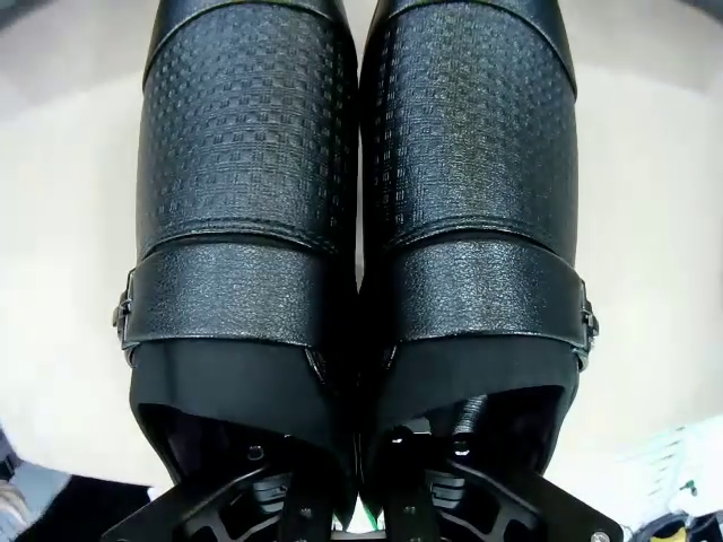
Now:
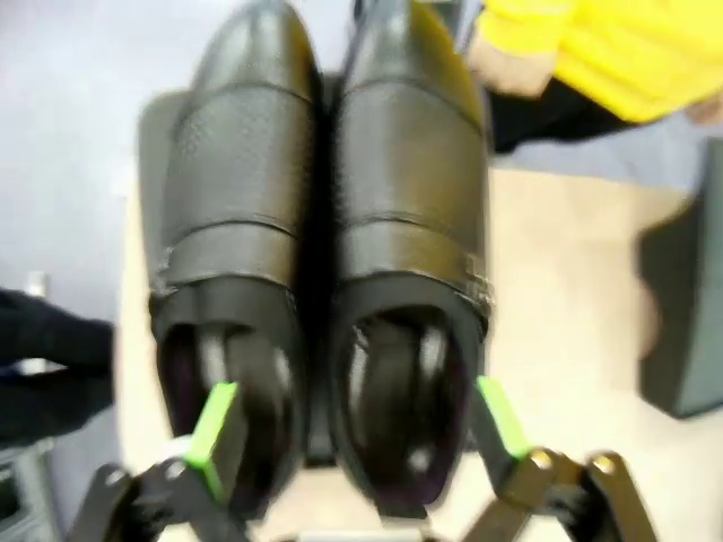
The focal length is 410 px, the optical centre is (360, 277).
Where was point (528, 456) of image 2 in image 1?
on the gripper
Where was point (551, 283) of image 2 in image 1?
out of view
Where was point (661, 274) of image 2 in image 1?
out of view
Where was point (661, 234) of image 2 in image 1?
out of view
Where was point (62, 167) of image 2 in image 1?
out of view
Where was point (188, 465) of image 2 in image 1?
on the gripper
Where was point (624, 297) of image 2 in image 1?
out of view
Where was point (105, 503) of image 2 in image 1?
on the gripper
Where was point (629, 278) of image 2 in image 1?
out of view
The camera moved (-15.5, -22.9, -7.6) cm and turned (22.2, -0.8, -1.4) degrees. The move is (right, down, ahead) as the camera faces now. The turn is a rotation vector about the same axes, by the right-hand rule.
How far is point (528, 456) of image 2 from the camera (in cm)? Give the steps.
Match in image 1: it moves with the camera, so can't triangulate
Depth by eye ≈ 9.1 cm
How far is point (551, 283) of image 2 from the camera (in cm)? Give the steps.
Match in image 1: out of view, so can't triangulate
Depth by eye ≈ 34.3 cm
